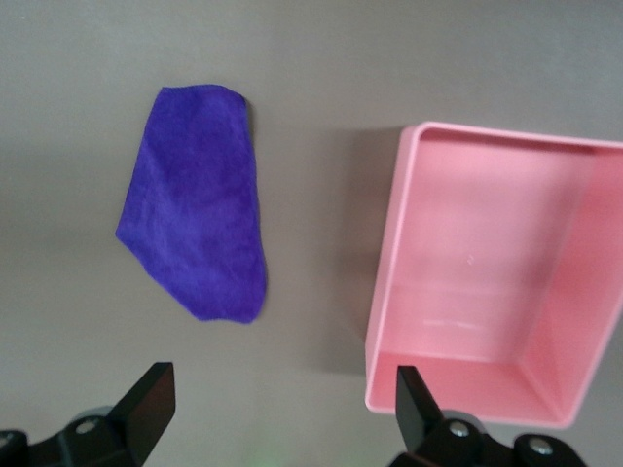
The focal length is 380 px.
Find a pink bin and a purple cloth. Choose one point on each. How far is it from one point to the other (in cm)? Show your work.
Pink bin: pixel (498, 297), depth ≈ 48.2 cm
Purple cloth: pixel (189, 224), depth ≈ 44.9 cm
Difference in the image plane ≈ 39.8 cm
Depth difference = 48.2 − 44.9 = 3.3 cm
Distance = √(difference in the image plane² + depth difference²) = √(39.8² + 3.3²) = 39.9 cm
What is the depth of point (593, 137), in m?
0.41
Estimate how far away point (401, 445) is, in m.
0.58
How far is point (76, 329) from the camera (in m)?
0.52
